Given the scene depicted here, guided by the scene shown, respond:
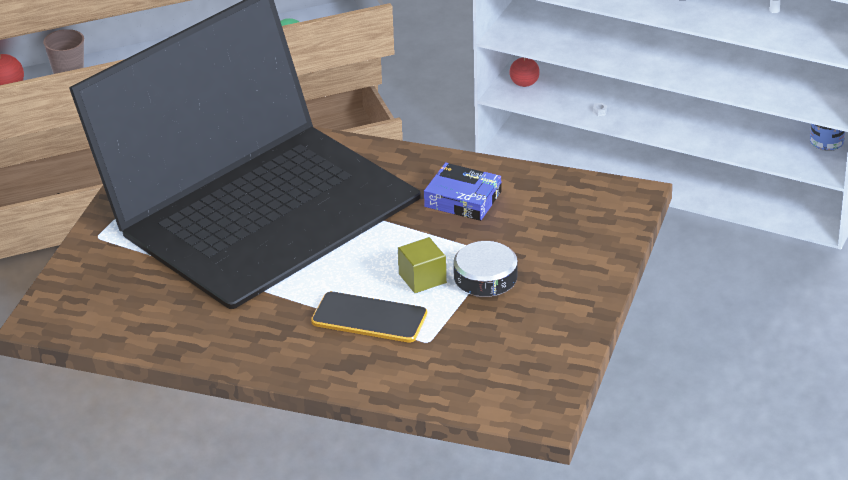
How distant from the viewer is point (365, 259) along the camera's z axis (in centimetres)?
311.7

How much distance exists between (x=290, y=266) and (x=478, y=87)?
1562mm

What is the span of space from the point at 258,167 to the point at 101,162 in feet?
0.817

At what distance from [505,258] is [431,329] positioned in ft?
0.483

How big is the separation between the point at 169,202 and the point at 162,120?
11.6 centimetres

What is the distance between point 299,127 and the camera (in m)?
3.338

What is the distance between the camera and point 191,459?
3997 mm

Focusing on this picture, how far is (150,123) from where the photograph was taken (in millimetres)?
3172

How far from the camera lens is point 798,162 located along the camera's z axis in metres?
4.404

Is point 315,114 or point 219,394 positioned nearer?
point 219,394

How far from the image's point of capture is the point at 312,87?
173.81 inches

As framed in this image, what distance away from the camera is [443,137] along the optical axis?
4.752 metres

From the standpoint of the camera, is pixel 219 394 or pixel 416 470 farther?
pixel 416 470

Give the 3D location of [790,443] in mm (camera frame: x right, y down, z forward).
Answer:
(637, 354, 3986)

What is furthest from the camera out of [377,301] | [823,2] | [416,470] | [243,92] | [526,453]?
[823,2]

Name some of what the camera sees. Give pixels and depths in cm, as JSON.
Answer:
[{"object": "box", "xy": [462, 191], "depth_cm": 318.6}, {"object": "can", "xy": [485, 269], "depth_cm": 303.6}]

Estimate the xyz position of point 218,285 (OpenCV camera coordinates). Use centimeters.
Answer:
(-27.4, 6.1, 306.2)

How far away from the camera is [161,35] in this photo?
439.0cm
